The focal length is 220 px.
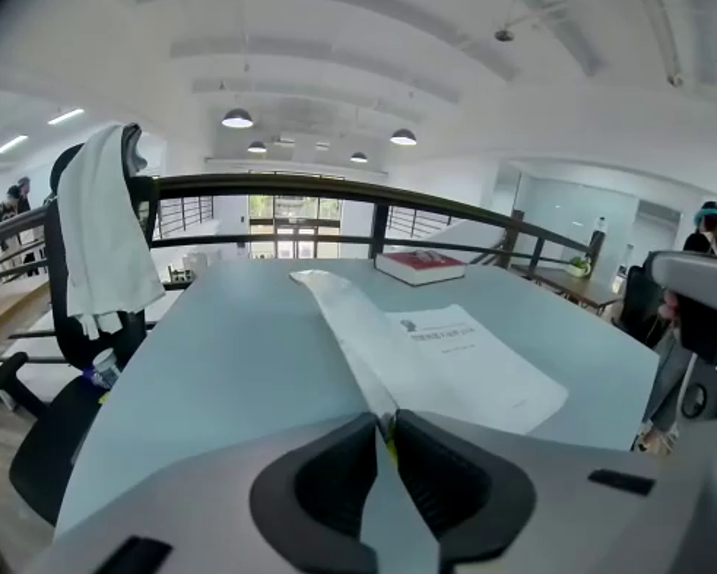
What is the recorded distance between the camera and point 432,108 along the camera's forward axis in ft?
14.103

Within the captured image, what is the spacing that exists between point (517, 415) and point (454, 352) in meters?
0.120

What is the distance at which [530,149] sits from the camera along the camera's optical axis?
2818mm

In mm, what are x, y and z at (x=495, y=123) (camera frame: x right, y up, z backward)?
(2554, 3318, -3326)

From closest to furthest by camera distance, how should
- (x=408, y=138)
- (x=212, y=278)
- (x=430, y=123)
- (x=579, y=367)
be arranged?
(x=579, y=367), (x=212, y=278), (x=408, y=138), (x=430, y=123)

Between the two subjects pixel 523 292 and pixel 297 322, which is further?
pixel 523 292

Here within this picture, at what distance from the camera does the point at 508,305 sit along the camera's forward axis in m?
0.500

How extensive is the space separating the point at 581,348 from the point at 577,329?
130 millimetres

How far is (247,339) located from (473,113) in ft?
18.793

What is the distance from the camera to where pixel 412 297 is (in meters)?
0.493

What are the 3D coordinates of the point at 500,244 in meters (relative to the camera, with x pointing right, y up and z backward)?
(2.481, 0.807, -3.411)

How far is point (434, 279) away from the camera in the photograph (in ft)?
1.993

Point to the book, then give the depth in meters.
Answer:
[462, 358], 0.269 meters

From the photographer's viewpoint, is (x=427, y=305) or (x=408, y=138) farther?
(x=408, y=138)

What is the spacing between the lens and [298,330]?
0.330 metres

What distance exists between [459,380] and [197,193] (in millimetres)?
929

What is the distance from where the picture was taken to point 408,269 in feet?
1.879

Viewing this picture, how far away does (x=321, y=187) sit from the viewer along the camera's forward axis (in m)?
0.796
